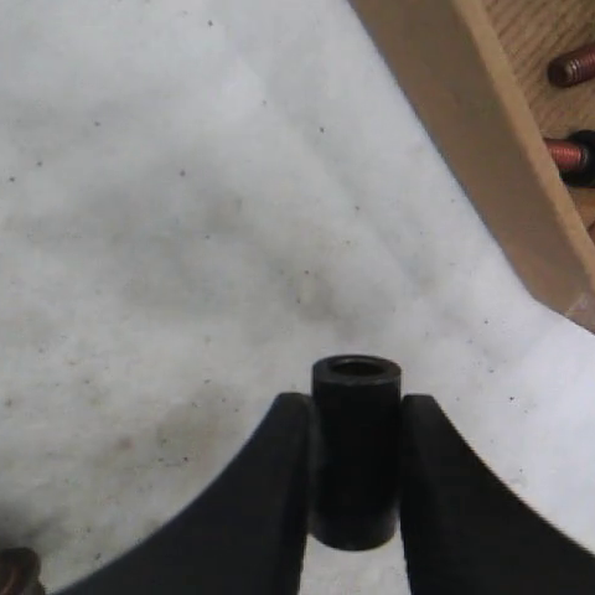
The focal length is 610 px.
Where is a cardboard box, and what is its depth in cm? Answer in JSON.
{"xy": [502, 163], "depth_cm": 15.3}
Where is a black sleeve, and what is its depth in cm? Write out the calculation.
Location: (356, 453)
Opposite edges: (355, 551), (356, 355)
Size in pixels = √((356 − 355)² + (551 − 355)²) = 196 px
Real size ≈ 3.6 cm
Depth = focal length × real size / size in pixels = 610 × 3.6 / 196 = 11.2 cm
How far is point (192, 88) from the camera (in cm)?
13.3
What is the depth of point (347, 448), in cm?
10.7
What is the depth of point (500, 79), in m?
0.127
